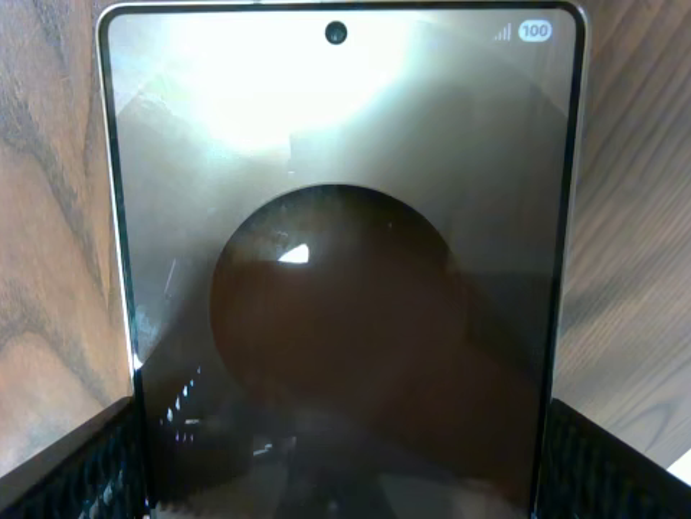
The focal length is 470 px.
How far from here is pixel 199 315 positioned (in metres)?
0.085

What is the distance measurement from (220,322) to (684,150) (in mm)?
242

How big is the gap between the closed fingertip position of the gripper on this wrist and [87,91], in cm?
14.2

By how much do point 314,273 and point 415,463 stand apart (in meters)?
0.042

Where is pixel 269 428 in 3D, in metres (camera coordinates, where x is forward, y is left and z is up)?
(0.089, 0.014, -0.032)

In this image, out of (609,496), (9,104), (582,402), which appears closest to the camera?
(609,496)

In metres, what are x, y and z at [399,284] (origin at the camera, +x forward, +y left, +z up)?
(0.085, -0.010, -0.005)

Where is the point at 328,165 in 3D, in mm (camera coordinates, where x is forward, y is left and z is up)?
(81, 3, 16)

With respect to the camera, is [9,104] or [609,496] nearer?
[609,496]

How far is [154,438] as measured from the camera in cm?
8.9

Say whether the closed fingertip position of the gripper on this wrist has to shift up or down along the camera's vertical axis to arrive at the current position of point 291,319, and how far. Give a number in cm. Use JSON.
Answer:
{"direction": "up", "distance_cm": 2.3}

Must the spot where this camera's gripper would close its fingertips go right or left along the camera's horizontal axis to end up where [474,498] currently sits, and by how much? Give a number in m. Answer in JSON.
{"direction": "right", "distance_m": 0.025}

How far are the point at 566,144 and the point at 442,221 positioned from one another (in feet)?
0.077

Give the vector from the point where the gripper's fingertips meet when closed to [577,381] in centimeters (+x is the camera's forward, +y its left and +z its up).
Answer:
(25.0, -17.4, -5.7)

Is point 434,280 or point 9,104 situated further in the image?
point 9,104

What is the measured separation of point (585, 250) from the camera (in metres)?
0.255

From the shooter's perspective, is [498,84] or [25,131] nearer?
[498,84]

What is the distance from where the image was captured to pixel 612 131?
209 millimetres

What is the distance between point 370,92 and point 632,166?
20.0 centimetres

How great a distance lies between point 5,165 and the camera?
17.0cm

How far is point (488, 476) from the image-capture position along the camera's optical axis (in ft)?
0.294

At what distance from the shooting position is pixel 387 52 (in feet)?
0.251

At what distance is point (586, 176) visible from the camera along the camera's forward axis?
22.3 centimetres

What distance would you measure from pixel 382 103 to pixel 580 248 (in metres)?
0.215

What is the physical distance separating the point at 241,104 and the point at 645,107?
0.200 m

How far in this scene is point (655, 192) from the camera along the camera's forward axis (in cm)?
23.8

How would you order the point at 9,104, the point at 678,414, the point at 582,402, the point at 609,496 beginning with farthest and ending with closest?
the point at 678,414 > the point at 582,402 > the point at 9,104 > the point at 609,496
